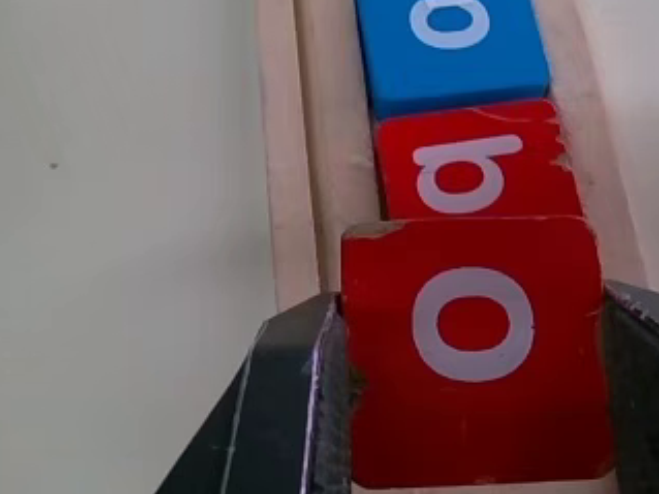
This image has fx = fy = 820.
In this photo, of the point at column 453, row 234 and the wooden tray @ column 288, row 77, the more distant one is the wooden tray @ column 288, row 77.
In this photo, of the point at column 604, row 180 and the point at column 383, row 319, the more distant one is the point at column 604, row 180.
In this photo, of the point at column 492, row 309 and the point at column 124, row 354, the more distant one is the point at column 124, row 354.
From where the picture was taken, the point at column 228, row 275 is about 5 in away.
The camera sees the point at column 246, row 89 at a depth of 6 in.
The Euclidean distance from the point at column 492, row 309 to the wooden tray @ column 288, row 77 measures 3 in.
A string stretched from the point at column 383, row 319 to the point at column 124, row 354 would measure 2 in.
